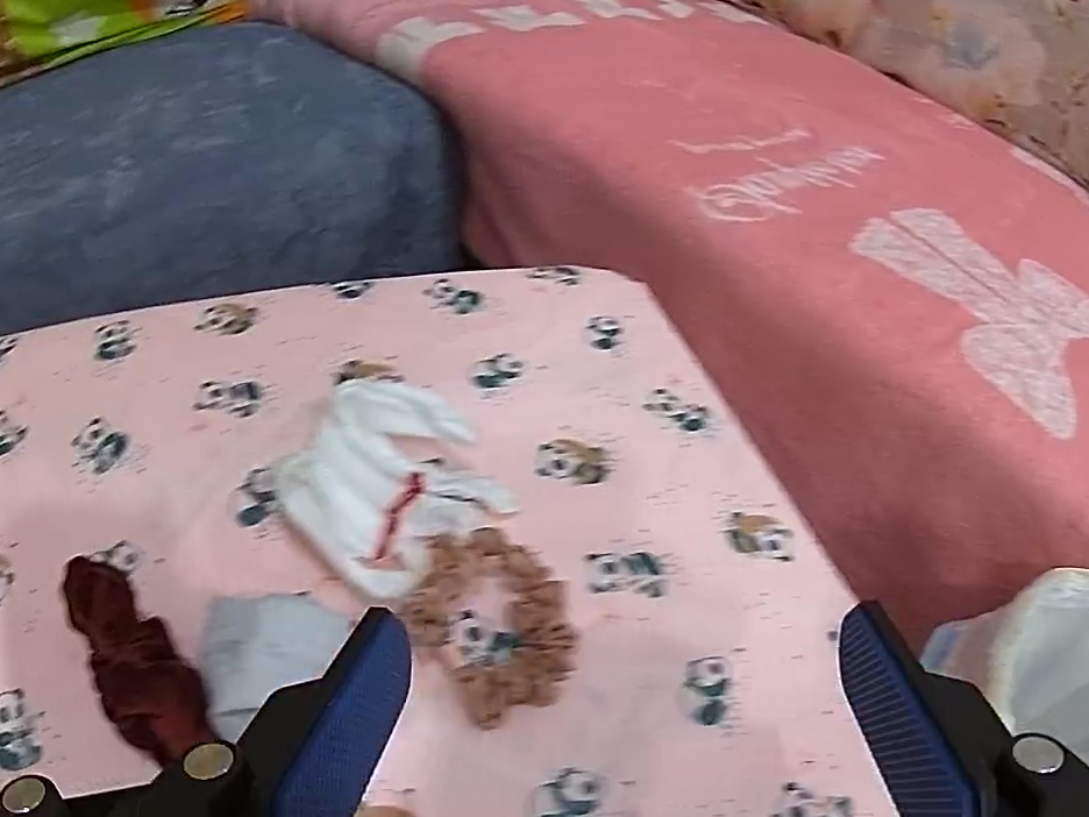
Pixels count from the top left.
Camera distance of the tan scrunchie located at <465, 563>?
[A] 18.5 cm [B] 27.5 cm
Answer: [B]
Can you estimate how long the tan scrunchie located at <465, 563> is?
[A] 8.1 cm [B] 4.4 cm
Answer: [A]
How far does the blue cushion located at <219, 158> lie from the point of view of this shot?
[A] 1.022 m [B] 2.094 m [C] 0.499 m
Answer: [C]
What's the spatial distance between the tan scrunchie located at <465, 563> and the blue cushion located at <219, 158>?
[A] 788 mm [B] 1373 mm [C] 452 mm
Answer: [C]
